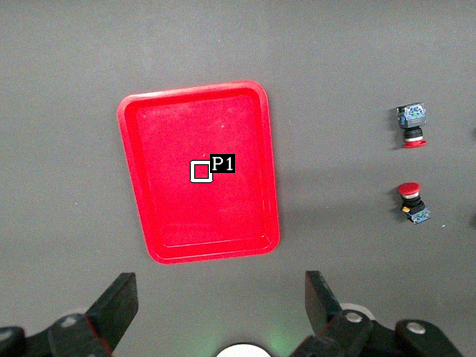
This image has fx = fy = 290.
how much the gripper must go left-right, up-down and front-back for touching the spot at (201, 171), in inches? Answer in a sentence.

In gripper coordinates, the offset from the fingertips to the spot at (201, 171) is 2.5 inches to the left, 1.9 inches up and 15.8 inches forward.

